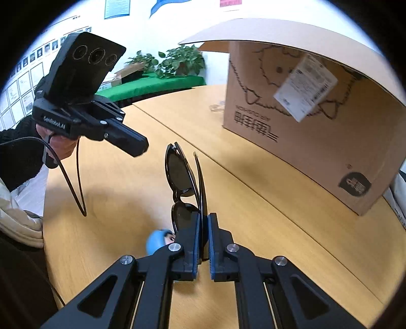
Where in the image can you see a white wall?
(157,33)

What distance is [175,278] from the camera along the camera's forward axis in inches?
2.45

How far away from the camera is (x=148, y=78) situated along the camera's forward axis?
4.179 ft

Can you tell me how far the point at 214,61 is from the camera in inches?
41.80

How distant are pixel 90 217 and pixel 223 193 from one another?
9.21 inches

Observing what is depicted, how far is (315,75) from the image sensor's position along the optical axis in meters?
0.169

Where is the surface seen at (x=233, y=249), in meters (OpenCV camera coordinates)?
(0.016, 0.041, 0.075)

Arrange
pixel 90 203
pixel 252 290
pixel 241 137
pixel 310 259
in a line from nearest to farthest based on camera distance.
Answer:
pixel 252 290 → pixel 310 259 → pixel 90 203 → pixel 241 137

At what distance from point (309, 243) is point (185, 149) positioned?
31.4 centimetres

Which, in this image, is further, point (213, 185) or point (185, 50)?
point (185, 50)

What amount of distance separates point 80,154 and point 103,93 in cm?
97.1

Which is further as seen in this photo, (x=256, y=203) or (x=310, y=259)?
(x=256, y=203)

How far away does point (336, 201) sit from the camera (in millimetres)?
236

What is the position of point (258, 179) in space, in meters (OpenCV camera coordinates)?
(0.106, 0.012, 0.285)

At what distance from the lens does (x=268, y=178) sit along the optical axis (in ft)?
0.945

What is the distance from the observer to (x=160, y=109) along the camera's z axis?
54.6 cm

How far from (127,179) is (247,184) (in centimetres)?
22.8

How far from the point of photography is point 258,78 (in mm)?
264
